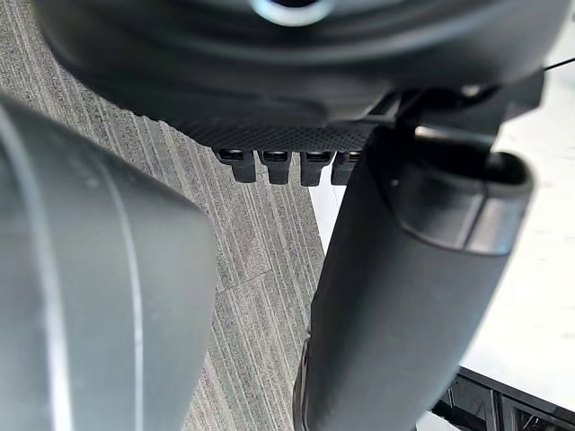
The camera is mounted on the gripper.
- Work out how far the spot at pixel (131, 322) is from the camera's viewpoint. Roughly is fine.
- 100 millimetres
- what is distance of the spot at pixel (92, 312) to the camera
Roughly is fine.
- 74 millimetres
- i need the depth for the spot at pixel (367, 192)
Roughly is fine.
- 42 millimetres
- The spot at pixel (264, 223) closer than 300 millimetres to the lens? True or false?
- false
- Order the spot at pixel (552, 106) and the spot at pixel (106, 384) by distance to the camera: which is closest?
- the spot at pixel (106, 384)
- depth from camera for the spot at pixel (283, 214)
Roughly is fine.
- 640 millimetres
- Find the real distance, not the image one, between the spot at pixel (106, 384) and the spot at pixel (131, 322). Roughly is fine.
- 25 millimetres
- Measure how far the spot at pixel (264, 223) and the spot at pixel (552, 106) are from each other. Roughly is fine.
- 495 millimetres
